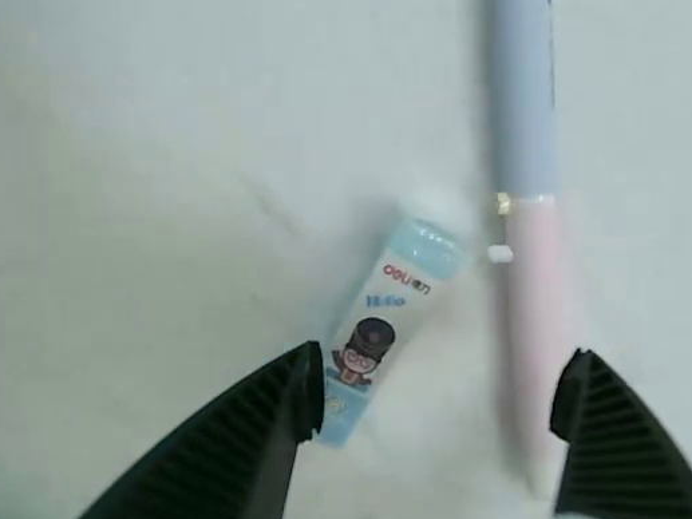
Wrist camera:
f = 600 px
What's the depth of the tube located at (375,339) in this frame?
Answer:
The tube located at (375,339) sits about 5.8in away.
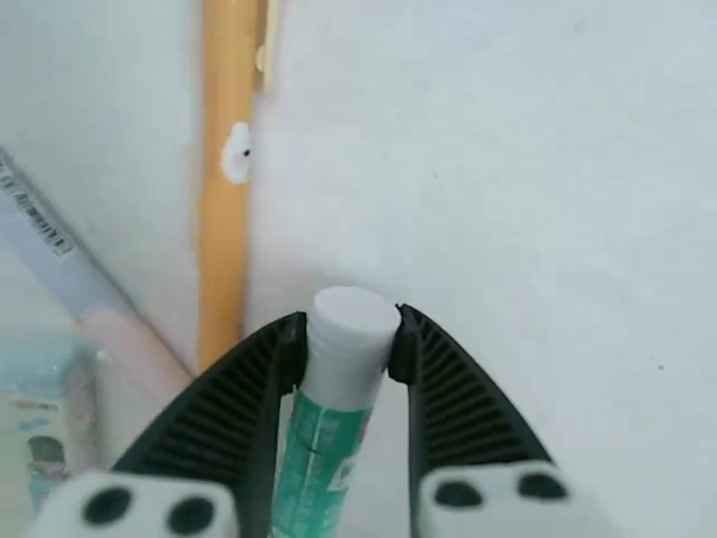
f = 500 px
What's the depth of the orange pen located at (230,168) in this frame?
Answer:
The orange pen located at (230,168) sits about 4.4in away.
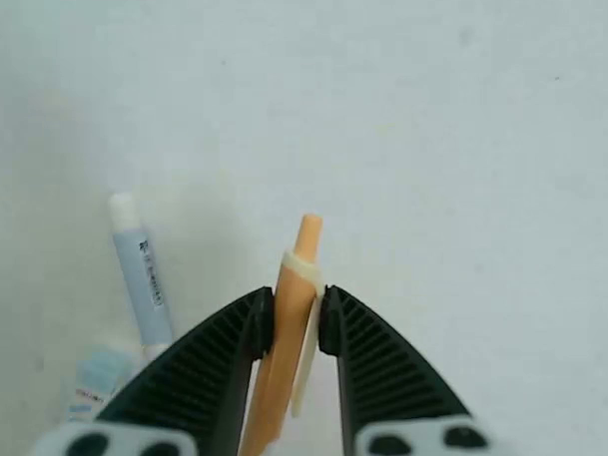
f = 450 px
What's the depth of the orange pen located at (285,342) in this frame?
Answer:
The orange pen located at (285,342) sits about 5.2in away.
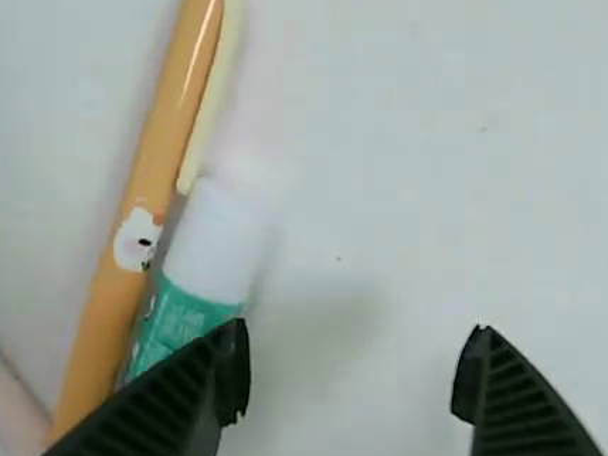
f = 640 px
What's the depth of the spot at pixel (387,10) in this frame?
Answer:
The spot at pixel (387,10) sits about 5.3in away.
